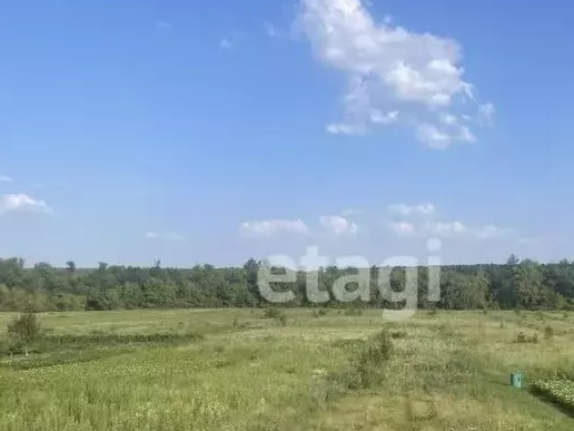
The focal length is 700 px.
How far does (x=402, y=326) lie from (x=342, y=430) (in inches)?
1896

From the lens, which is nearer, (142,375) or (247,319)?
(142,375)

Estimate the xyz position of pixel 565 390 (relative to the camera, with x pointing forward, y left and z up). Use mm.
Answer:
(22141, -9218, -5786)

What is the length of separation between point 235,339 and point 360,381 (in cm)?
2649

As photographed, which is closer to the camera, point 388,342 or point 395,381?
point 395,381

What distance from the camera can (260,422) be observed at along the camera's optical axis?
14887 mm

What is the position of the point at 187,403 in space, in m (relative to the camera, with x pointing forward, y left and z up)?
(17.29, 2.44, -4.67)

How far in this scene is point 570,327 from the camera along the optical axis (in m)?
55.8

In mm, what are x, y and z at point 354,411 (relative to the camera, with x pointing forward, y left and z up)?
(16704, -1642, -4791)

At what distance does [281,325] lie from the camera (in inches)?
2589

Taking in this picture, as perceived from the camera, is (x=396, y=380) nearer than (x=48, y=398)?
No

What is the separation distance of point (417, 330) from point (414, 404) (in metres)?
38.7

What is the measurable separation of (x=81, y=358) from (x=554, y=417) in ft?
101

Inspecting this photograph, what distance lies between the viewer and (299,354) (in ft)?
109

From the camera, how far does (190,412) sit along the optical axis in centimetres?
1599

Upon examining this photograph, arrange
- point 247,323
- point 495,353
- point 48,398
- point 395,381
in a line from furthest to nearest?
point 247,323, point 495,353, point 395,381, point 48,398

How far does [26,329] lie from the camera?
5161 centimetres

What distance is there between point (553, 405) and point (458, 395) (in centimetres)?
295

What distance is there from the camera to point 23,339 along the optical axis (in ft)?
167

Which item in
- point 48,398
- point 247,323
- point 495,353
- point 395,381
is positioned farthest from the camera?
point 247,323

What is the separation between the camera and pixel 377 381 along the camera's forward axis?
22.2m

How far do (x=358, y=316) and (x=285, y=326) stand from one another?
17136 mm

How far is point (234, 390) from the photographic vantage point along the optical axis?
19.8m
